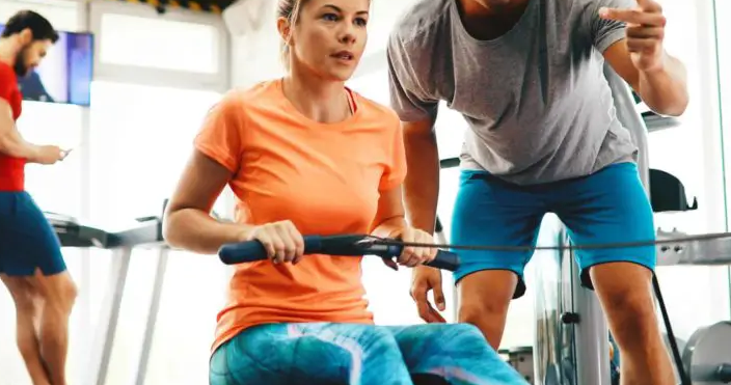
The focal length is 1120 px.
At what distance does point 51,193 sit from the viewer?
7.18 meters

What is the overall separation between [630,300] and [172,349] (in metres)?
5.78

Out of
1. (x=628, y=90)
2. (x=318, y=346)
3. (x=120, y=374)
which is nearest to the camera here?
(x=318, y=346)

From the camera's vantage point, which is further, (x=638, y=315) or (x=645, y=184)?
(x=645, y=184)

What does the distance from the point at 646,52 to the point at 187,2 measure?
6.46m

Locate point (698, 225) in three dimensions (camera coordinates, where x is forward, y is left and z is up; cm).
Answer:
(468, -141, -14)

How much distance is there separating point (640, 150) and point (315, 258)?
3.51 feet

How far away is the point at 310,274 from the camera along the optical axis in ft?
6.00

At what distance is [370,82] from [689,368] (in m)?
4.11

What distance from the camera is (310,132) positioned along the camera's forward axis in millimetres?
1921

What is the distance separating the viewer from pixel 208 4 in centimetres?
789

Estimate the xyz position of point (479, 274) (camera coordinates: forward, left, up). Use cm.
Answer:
(214, -22, -16)

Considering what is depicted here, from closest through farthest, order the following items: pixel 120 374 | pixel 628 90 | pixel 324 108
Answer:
pixel 324 108 < pixel 628 90 < pixel 120 374

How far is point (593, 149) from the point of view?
2107mm

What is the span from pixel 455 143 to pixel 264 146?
4.14m

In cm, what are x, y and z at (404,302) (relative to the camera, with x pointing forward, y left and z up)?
(637, -22, -63)

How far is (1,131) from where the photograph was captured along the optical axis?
3.85 meters

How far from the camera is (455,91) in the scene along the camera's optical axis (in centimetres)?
213

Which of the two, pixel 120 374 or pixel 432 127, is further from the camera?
pixel 120 374

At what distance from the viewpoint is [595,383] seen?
269 centimetres

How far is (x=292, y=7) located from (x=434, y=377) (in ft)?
2.40

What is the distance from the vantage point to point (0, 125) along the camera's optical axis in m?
3.86

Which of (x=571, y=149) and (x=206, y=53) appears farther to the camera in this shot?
(x=206, y=53)
